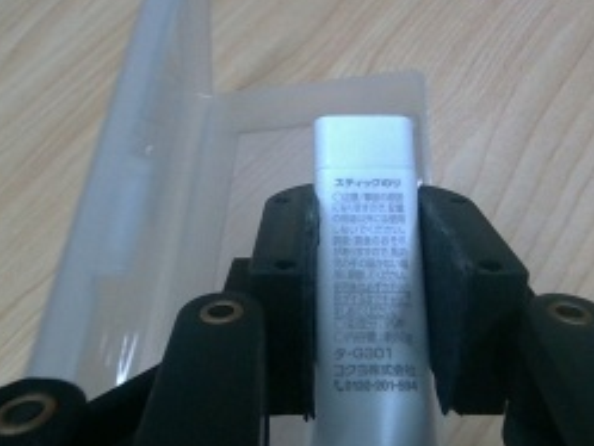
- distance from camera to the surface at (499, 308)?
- About 73 millimetres
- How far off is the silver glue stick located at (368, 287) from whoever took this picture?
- About 91 millimetres
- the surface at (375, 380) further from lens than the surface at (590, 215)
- No
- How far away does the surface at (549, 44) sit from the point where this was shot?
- About 175 millimetres
